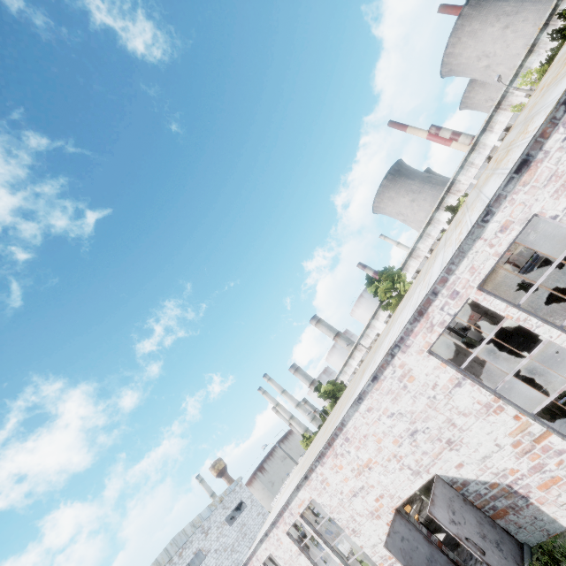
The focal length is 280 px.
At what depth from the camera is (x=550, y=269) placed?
5.40 meters

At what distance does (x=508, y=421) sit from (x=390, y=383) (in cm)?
261

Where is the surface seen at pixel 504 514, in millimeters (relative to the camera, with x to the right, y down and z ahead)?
(5455, 5695, 6969)

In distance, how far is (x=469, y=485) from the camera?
731 centimetres

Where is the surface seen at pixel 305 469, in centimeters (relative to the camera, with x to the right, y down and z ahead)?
(92, 759, 1153)

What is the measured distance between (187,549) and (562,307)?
39.8 m

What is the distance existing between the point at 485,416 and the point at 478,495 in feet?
7.84

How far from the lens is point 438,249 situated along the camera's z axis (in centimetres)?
993

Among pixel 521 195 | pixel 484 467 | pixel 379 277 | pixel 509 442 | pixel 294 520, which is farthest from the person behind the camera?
pixel 379 277

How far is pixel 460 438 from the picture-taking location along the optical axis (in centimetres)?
713

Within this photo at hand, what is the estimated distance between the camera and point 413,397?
24.9 ft

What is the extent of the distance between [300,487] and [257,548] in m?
7.07

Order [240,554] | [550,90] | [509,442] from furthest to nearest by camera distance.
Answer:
[240,554], [509,442], [550,90]

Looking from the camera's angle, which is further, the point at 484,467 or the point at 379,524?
the point at 379,524

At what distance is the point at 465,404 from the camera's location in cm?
684

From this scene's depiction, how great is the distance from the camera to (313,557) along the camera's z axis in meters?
12.6

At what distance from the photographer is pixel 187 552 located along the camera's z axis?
99.0ft

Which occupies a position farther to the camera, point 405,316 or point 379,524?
point 379,524

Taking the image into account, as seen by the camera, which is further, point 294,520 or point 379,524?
point 294,520

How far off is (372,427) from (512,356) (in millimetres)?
9521

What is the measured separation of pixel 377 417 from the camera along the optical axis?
8.45m

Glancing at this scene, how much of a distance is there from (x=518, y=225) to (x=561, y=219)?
1.91 feet

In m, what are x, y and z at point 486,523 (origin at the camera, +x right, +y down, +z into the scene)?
(5.08, 6.01, 7.05)
